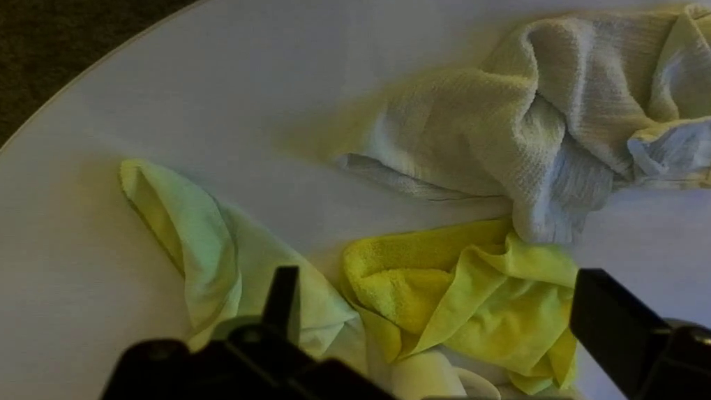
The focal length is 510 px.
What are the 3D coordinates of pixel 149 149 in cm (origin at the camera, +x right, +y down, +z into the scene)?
(-18.7, -4.6, 46.1)

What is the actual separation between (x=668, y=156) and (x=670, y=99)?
0.06 metres

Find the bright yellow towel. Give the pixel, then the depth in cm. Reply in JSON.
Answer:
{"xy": [479, 301], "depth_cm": 51.7}

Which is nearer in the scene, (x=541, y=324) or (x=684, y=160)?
(x=684, y=160)

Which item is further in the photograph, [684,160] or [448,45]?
[684,160]

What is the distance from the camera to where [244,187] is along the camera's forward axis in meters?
0.48

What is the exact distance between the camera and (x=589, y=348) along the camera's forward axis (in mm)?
152

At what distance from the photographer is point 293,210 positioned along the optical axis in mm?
494

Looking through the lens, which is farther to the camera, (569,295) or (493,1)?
(569,295)

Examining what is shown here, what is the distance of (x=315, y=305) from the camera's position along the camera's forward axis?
0.50m

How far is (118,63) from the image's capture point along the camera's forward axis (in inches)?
16.89

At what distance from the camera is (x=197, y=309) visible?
508 millimetres

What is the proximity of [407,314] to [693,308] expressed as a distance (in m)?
0.33

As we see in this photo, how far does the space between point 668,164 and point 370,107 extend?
0.905ft

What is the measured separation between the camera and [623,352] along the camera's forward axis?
133 millimetres

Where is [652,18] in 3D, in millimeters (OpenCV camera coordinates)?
(231, -142, 411)

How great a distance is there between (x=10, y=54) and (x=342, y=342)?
41.52 inches

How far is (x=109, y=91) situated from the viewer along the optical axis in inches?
17.23
